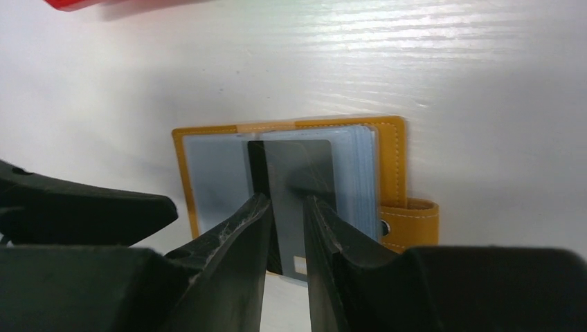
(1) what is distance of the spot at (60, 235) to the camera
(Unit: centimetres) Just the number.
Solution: 16.4
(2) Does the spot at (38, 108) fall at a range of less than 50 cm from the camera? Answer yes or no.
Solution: Yes.
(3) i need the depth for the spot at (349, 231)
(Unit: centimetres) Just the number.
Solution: 9.4
